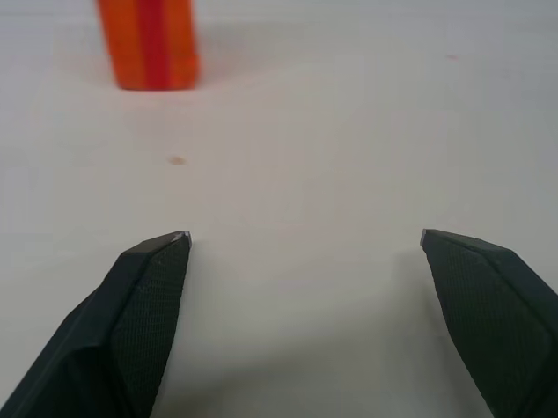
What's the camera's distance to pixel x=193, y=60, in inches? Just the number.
7.0
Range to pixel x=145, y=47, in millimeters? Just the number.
161
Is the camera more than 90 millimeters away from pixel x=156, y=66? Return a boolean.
true
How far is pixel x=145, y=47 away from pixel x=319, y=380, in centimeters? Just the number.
15.7
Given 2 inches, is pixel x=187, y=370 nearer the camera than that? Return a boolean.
false
